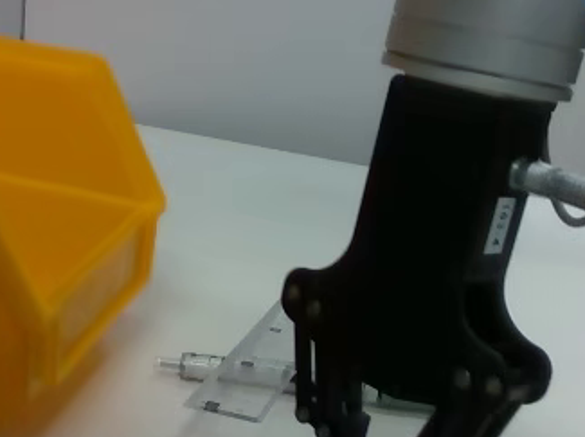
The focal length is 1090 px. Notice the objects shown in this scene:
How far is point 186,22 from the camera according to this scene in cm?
82.4

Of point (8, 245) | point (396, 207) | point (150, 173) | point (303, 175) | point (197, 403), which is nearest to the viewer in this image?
point (396, 207)

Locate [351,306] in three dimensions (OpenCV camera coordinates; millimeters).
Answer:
(18, 26, 328)

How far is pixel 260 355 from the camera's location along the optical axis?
18.96 inches

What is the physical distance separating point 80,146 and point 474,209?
227 millimetres

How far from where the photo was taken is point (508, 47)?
289mm

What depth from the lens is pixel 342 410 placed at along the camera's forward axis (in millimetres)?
351

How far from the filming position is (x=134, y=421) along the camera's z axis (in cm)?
42.5

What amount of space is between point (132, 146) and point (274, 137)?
1.260 ft

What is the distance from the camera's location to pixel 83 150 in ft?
1.565

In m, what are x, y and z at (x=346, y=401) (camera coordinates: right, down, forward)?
(0.017, 0.059, 0.350)

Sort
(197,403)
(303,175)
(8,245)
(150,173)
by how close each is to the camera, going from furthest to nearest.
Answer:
(303,175) → (150,173) → (197,403) → (8,245)

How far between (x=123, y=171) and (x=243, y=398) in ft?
0.371

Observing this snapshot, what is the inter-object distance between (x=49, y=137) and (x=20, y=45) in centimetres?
4.2

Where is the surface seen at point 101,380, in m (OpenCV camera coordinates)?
(-0.080, 0.068, 0.452)

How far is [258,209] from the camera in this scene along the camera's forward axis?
0.682 m

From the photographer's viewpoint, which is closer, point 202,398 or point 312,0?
point 202,398

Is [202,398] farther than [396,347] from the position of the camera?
Yes

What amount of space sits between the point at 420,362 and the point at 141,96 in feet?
1.838

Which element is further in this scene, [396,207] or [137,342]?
[137,342]

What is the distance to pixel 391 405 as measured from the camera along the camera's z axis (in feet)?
1.528

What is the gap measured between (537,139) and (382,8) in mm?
538

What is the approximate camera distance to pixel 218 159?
2.522ft
